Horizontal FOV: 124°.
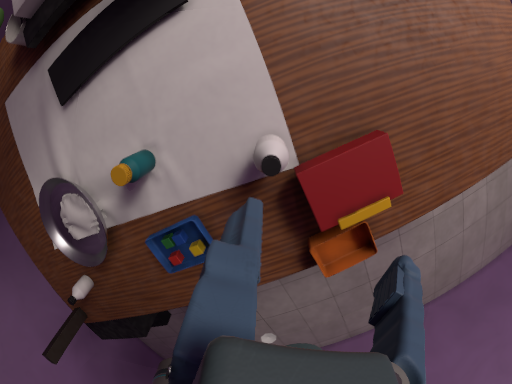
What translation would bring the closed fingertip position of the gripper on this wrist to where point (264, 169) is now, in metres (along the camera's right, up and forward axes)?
(0.013, 0.055, 0.221)

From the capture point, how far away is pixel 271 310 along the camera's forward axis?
5.593ft

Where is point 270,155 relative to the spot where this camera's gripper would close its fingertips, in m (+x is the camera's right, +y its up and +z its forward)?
(0.023, 0.078, 0.223)

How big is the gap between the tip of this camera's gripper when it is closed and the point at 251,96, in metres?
0.377

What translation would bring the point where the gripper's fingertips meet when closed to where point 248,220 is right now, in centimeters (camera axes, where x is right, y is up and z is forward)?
(-0.4, 0.6, -3.3)

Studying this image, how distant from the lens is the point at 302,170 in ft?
1.443

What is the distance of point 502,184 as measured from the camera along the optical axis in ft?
3.959

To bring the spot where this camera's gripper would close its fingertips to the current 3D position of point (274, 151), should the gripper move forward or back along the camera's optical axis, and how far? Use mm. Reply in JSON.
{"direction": "forward", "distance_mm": 248}

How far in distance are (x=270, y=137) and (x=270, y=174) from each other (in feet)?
0.337

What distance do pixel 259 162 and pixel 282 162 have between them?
4.0cm

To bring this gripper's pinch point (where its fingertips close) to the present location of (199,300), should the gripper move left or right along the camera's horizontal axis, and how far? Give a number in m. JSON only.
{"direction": "left", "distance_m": 0.017}

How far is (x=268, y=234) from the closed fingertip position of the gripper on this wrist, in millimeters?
435

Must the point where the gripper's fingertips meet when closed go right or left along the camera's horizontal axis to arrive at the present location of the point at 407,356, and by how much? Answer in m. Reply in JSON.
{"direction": "right", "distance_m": 0.056}

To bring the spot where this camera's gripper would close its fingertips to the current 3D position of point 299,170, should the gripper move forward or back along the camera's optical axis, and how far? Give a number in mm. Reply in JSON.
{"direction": "forward", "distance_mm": 299}

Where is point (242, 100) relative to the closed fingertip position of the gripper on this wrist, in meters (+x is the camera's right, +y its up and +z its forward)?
(-0.028, 0.208, 0.313)

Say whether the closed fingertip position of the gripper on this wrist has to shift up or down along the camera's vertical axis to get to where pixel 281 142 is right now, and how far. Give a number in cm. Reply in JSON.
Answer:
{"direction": "up", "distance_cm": 11.0}

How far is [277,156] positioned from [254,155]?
0.155 ft

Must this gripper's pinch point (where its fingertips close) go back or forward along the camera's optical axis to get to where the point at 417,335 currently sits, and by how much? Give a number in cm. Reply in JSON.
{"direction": "back", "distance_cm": 7.9}

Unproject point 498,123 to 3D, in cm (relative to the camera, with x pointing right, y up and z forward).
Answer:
(71.8, 20.3, 41.6)

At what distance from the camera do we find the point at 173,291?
0.674 meters
